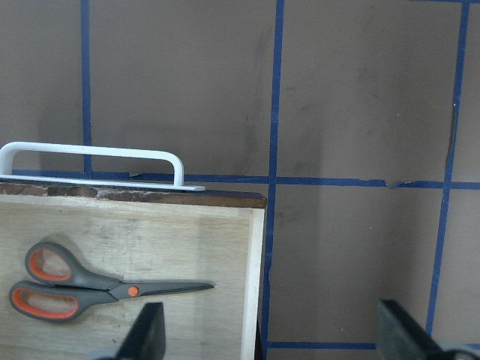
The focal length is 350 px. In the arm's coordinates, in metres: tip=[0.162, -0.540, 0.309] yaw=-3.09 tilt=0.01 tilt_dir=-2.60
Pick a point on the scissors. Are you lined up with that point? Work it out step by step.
Scissors: pixel (73, 288)
Going straight down, the gripper lands at: (253, 231)
Error right in the image ≈ -0.179 m
Error up in the image ≈ -0.063 m
Image right, in the arm's axes = (cos(yaw), sin(yaw)) = (cos(-3.09), sin(-3.09)) = (-0.999, -0.052)
Image up, in the arm's axes = (-sin(yaw), cos(yaw)) = (0.052, -0.999)
Move = error right × image right + error up × image up = -0.179 × (-0.999, -0.052) + (-0.063) × (0.052, -0.999) = (0.176, 0.072) m
New position = tip + move = (0.162, -0.540) + (0.176, 0.072) = (0.338, -0.468) m
Length of the move = √(0.176² + 0.072²) = 0.190 m
Lined up (within 0.02 m)? 0.190 ≥ 0.02, so no
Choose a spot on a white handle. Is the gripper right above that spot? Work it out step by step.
White handle: pixel (10, 149)
Going straight down, the gripper lands at: (253, 231)
Error right in the image ≈ -0.216 m
Error up in the image ≈ 0.076 m
Image right, in the arm's axes = (cos(yaw), sin(yaw)) = (cos(-3.09), sin(-3.09)) = (-0.999, -0.052)
Image up, in the arm's axes = (-sin(yaw), cos(yaw)) = (0.052, -0.999)
Move = error right × image right + error up × image up = -0.216 × (-0.999, -0.052) + 0.076 × (0.052, -0.999) = (0.220, -0.065) m
New position = tip + move = (0.162, -0.540) + (0.220, -0.065) = (0.382, -0.605) m
Length of the move = √(0.220² + (-0.065)²) = 0.229 m
Lined up (within 0.02 m)? 0.229 ≥ 0.02, so no
